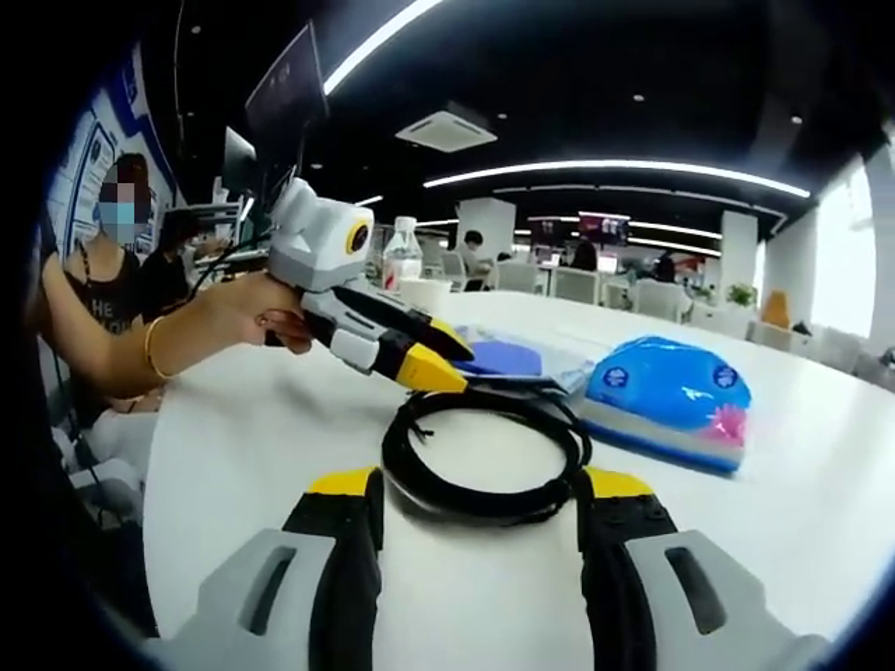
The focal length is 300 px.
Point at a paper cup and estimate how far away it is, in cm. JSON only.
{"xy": [427, 294], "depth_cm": 38.5}
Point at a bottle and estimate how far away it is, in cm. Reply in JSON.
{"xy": [402, 257], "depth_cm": 41.8}
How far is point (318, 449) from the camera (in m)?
0.162
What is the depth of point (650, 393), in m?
0.177
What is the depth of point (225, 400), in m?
0.192
